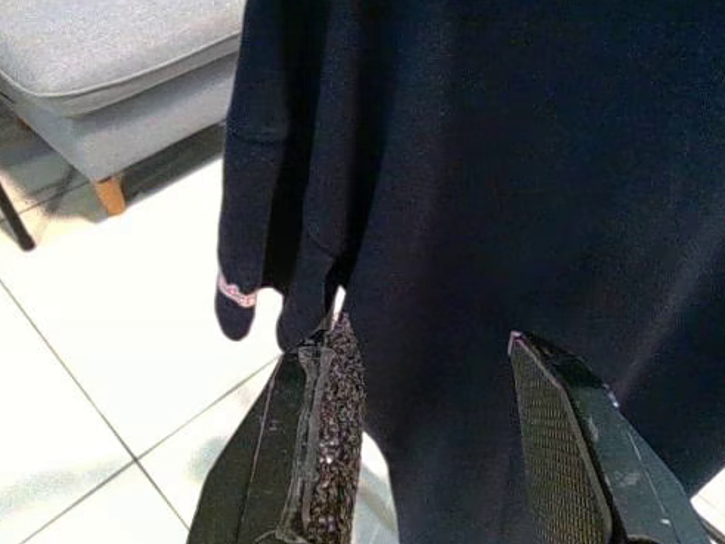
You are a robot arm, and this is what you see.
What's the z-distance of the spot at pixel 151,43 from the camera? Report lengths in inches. roughly 34.1 inches
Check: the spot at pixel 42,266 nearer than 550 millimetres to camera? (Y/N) N
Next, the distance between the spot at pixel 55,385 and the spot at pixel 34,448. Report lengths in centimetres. roughly 10.2 centimetres
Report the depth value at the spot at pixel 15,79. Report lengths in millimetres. roughly 825 millimetres
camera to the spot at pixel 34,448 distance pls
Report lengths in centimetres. roughly 81.6 centimetres
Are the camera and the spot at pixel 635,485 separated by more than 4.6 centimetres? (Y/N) Y
